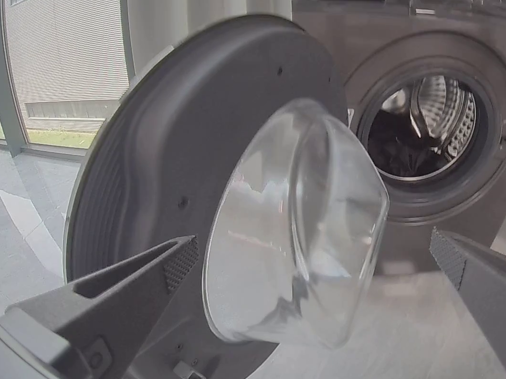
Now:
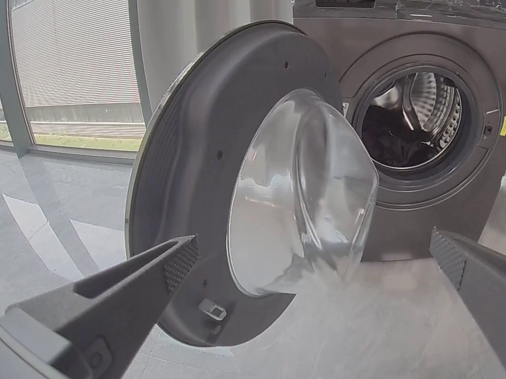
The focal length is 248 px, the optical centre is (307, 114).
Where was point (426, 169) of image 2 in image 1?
[435, 181]
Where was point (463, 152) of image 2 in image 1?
[477, 163]
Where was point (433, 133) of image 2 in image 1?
[441, 139]
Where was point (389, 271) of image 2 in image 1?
[392, 284]
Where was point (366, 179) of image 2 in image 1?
[373, 202]
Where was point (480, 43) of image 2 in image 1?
[500, 44]
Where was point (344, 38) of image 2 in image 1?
[350, 37]
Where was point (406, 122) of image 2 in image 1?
[413, 128]
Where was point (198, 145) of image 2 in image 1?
[154, 189]
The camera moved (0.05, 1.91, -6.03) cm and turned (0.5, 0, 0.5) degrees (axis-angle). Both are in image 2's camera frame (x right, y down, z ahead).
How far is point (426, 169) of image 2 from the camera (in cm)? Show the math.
In image 1: (435, 181)
Lens distortion: too large to triangulate
Estimated depth: about 63.8 cm
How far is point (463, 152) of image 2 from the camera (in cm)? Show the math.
In image 1: (477, 163)
Lens distortion: too large to triangulate
Estimated depth: about 57.0 cm
